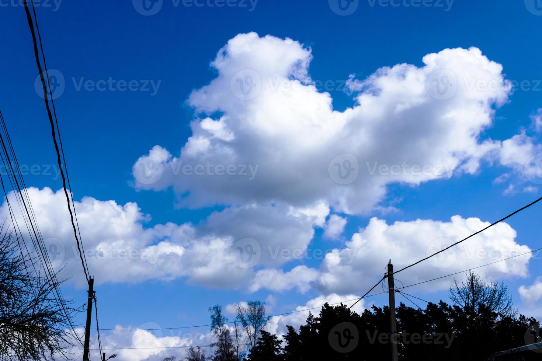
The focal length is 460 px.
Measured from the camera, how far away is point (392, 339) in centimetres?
1558

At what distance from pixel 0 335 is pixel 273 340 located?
52.6 m

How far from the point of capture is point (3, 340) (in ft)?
40.2

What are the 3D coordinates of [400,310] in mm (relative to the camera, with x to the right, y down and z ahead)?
(13845, 13964, 49469)

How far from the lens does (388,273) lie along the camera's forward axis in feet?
55.3

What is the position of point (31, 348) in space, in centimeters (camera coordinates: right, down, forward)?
(-648, 455, 1251)

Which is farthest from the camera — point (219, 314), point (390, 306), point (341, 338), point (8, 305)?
point (219, 314)

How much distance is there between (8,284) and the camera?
495 inches

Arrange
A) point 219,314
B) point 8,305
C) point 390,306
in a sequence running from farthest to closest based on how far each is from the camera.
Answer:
point 219,314, point 390,306, point 8,305

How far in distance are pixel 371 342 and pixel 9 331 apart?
3807 cm

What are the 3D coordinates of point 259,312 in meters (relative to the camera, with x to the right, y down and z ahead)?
(-1.48, 17.44, 60.91)

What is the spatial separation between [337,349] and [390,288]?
35721mm

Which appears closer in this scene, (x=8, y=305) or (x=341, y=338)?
(x=8, y=305)

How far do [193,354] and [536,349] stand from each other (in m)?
58.4

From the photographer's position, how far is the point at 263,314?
6100 centimetres

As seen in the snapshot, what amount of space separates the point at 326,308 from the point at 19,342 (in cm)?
4511

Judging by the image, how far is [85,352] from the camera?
21938 mm

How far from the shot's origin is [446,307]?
159 feet

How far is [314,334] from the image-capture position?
53.6 metres

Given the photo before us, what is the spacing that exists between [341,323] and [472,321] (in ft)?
43.4

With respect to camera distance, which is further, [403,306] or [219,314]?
[219,314]

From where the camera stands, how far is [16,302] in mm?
12594
